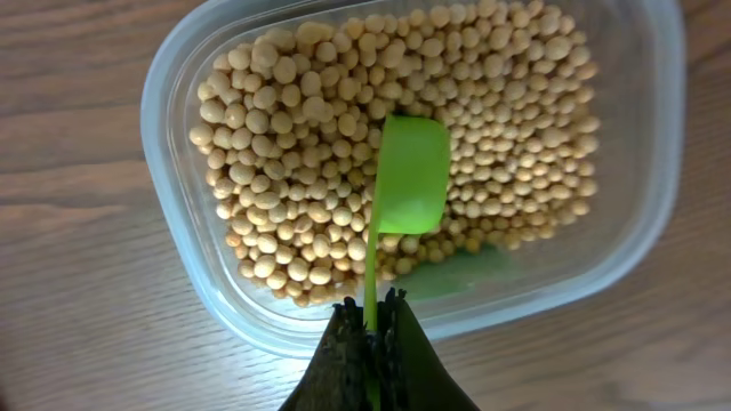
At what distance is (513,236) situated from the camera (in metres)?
0.149

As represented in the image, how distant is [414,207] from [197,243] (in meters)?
0.069

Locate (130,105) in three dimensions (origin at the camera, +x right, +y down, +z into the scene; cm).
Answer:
(-10.5, -4.5, 16.7)

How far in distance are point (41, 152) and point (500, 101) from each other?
201mm

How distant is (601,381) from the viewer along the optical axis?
237mm

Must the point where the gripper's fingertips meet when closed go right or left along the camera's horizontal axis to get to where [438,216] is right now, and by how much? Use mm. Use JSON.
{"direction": "right", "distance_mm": 26}

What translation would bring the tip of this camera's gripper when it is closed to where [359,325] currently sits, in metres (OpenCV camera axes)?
(0.000, -0.008, -0.012)

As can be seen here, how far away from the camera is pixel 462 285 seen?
0.139m

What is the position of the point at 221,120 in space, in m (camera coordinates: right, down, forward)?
(-0.044, -0.026, 0.114)

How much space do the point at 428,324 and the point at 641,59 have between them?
0.359ft

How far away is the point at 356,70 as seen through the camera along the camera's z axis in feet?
0.403

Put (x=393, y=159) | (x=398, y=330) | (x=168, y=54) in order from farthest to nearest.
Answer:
(x=393, y=159) > (x=168, y=54) > (x=398, y=330)

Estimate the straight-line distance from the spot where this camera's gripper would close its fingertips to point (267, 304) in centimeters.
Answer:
4.7

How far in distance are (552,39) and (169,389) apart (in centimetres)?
25.1

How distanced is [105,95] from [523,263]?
0.632ft

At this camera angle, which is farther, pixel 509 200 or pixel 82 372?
pixel 82 372

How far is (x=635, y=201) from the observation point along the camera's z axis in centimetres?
12.6

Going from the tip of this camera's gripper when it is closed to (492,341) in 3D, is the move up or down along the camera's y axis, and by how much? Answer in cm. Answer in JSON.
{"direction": "down", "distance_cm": 4.8}

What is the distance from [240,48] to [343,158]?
4.6cm

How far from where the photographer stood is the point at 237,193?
12.3 centimetres

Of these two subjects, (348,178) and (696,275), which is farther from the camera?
(696,275)

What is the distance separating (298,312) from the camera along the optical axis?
137 millimetres

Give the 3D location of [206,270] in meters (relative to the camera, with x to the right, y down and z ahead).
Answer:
(-0.048, 0.020, 0.114)

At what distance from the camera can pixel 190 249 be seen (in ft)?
0.364

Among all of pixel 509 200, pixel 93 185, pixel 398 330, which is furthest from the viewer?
pixel 93 185

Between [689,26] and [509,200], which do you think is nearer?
[509,200]

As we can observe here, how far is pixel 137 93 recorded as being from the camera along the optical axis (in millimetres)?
166
